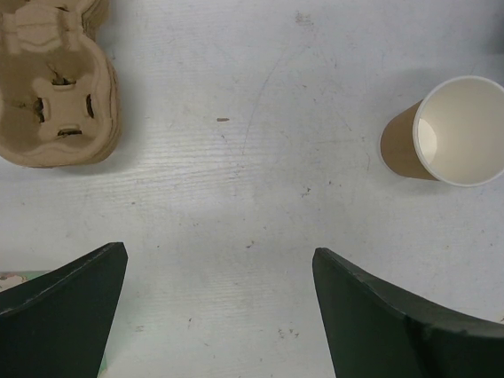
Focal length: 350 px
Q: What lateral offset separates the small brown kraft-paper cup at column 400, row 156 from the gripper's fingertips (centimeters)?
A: Something like 15.8 centimeters right.
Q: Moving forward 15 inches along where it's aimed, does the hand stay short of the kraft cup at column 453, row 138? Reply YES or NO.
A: NO
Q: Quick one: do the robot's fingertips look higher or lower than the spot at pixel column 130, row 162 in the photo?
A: The robot's fingertips are lower in the photo.
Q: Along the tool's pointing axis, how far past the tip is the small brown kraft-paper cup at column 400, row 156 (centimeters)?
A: Estimated 16.0 centimeters.
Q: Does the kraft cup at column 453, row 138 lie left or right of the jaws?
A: I'm going with right.
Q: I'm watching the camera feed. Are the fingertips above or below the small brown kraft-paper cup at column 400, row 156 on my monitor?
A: The fingertips appear below the small brown kraft-paper cup at column 400, row 156 in the photo.
